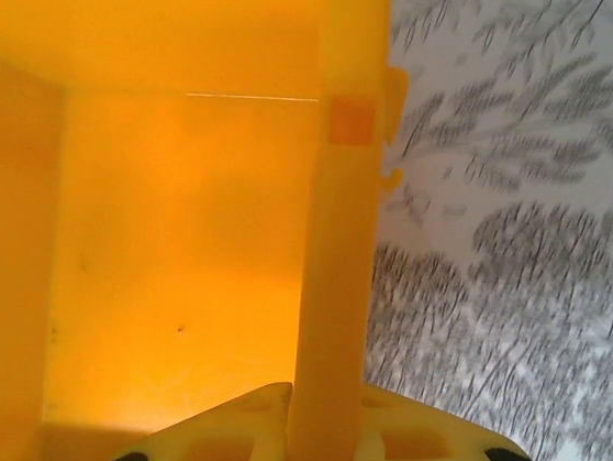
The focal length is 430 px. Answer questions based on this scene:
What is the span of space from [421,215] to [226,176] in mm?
63

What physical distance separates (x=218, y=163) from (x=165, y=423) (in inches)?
3.53

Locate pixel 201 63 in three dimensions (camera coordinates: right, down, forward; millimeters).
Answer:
(-29, -46, 120)

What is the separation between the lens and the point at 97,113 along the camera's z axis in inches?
5.68

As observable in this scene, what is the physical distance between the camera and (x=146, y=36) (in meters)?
0.109

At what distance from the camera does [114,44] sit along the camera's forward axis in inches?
4.51

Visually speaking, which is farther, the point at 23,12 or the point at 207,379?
the point at 207,379

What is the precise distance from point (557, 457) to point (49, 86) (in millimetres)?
199

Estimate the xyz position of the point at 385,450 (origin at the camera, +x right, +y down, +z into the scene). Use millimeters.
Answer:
(12, 33, 63)

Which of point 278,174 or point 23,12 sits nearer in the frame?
point 23,12

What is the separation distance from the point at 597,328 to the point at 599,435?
0.106ft

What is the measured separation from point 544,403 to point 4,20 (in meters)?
0.183

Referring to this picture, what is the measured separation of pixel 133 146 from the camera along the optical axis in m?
0.143

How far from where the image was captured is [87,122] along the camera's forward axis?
0.475 ft

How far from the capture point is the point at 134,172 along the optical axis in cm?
14.4

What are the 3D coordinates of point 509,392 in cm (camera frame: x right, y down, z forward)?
(6.3, 5.0, 13.1)

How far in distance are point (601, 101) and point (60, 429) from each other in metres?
0.206

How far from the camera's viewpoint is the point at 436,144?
0.438ft

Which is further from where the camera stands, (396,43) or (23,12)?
(396,43)

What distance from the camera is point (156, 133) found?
0.143 meters

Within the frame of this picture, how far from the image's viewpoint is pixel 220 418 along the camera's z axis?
0.240 feet
